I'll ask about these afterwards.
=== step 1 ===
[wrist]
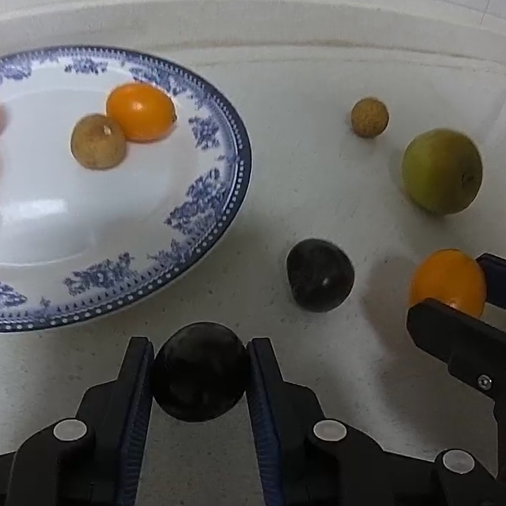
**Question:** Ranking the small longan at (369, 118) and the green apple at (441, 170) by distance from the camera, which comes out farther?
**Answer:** The small longan is more distant.

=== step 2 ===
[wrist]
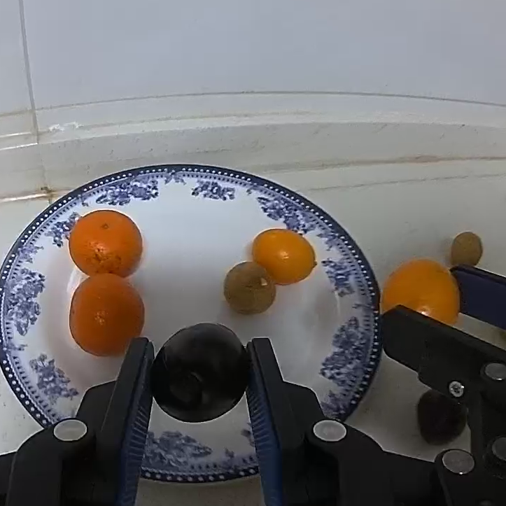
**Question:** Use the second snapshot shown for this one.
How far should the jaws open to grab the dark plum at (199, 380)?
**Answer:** 0.025 m

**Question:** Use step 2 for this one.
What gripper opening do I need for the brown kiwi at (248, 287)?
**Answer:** Best guess: 0.025 m.

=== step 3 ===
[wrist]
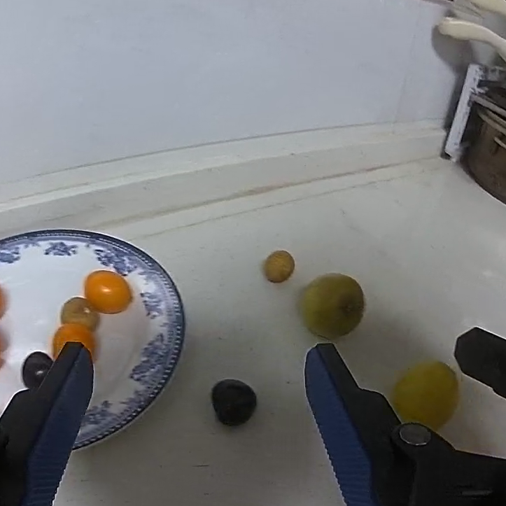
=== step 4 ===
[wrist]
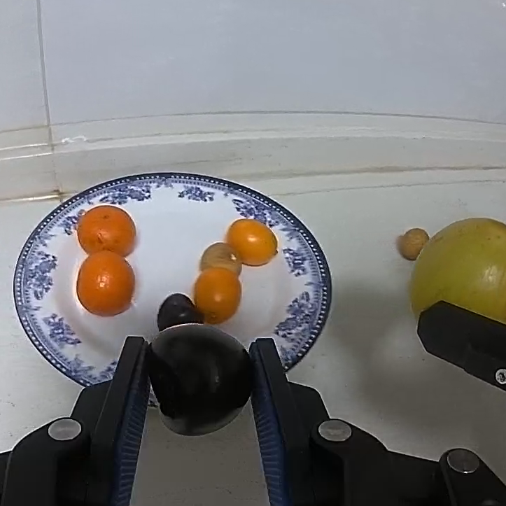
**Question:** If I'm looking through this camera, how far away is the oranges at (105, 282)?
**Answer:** It's roughly 0.248 m from the lens.

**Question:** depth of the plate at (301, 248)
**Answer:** Roughly 0.313 m.

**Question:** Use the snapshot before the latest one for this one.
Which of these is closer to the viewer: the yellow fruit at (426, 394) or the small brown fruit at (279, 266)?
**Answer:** Should be the yellow fruit.

